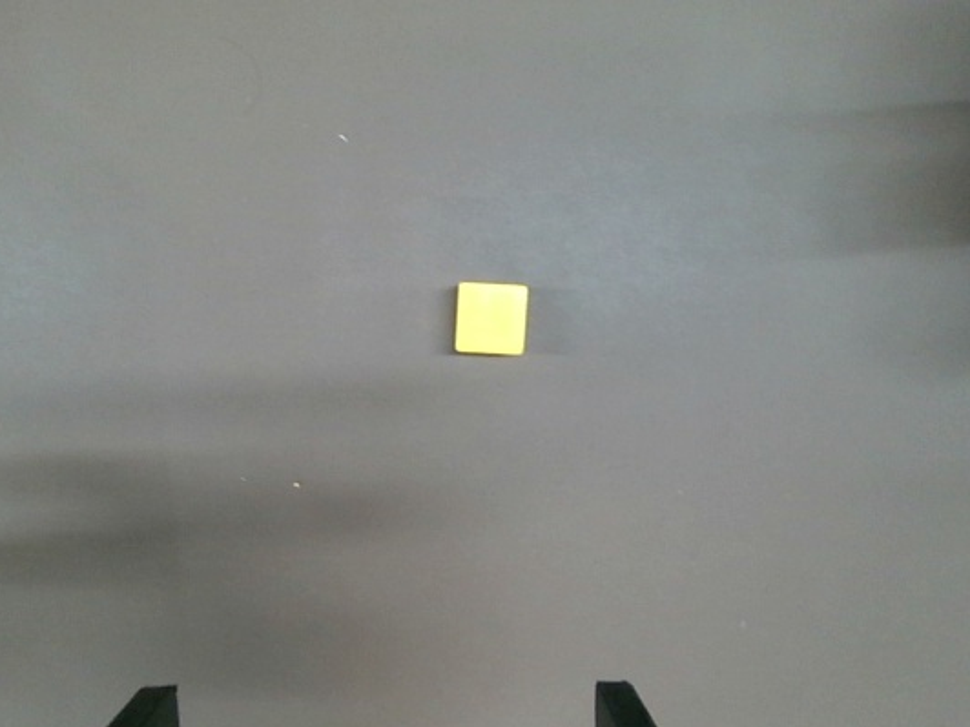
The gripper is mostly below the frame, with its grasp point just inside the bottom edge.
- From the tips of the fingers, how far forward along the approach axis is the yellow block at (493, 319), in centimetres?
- 35.6 centimetres
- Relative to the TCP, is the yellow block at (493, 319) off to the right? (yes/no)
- Yes
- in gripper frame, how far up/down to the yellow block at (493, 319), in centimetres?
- 10.5 centimetres up
